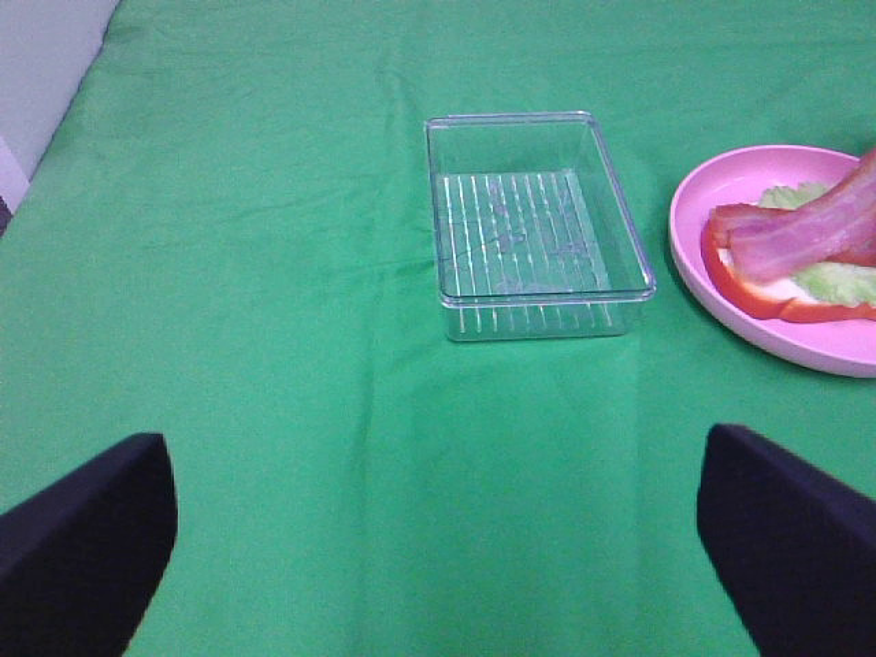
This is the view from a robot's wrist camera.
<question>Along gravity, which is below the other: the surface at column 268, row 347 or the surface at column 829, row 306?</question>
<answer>the surface at column 268, row 347</answer>
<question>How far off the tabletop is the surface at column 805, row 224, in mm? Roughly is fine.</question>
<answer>about 36 mm</answer>
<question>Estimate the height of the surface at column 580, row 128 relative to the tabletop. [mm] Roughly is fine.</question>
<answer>about 42 mm</answer>
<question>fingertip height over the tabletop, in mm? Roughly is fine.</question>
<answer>about 242 mm</answer>
